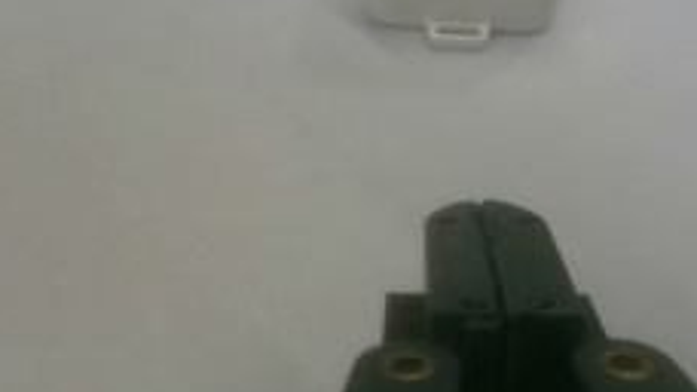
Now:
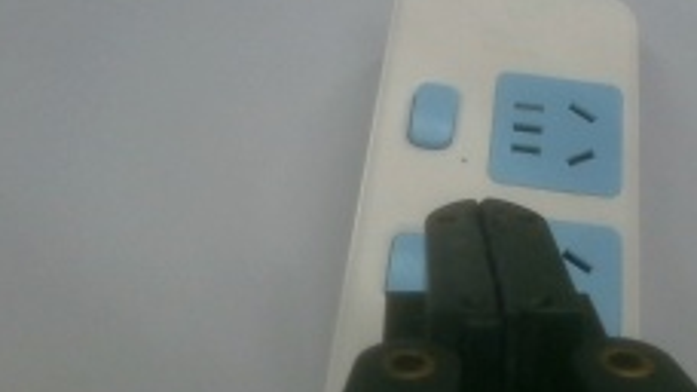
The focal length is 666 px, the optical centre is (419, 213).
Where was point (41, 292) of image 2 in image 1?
out of view
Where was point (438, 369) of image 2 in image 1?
on the gripper
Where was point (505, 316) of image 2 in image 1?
on the gripper
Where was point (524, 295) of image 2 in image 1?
on the gripper
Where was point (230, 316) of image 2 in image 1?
out of view
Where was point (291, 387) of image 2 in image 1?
out of view
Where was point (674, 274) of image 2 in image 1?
out of view
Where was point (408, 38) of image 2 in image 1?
out of view
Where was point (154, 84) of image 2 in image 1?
out of view
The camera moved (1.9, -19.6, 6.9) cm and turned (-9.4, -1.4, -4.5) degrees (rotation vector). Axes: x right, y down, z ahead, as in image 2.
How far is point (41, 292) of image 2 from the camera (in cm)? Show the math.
Match in image 1: out of view, so can't triangulate
Depth by eye ~ 18.1 cm
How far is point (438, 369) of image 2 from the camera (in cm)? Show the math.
Match in image 1: it moves with the camera, so can't triangulate
Depth by eye ~ 7.3 cm
